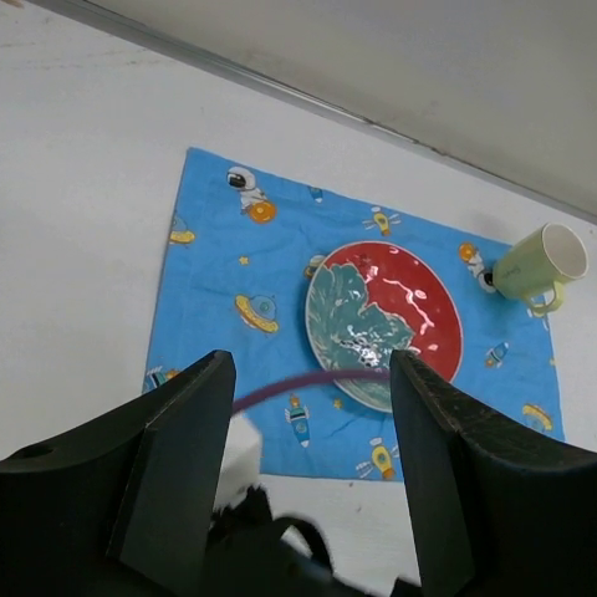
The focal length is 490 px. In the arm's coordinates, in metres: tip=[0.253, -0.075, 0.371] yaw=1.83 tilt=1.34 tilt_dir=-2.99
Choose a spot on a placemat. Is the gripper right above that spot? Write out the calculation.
Placemat: pixel (213, 285)
Spot straight below the gripper: (165, 470)
Error right in the image ≈ 0.026 m
Error up in the image ≈ 0.195 m
Image right, in the arm's axes = (cos(yaw), sin(yaw)) = (cos(1.83), sin(1.83)) = (-0.256, 0.967)
Image up, in the arm's axes = (-sin(yaw), cos(yaw)) = (-0.967, -0.256)
Move = error right × image right + error up × image up = 0.026 × (-0.256, 0.967) + 0.195 × (-0.967, -0.256) = (-0.195, -0.025) m
New position = tip + move = (0.253, -0.075) + (-0.195, -0.025) = (0.058, -0.100) m
Distance to move = √((-0.195)² + (-0.025)²) = 0.197 m
Lined up (within 0.02 m)? 0.197 ≥ 0.02, so no
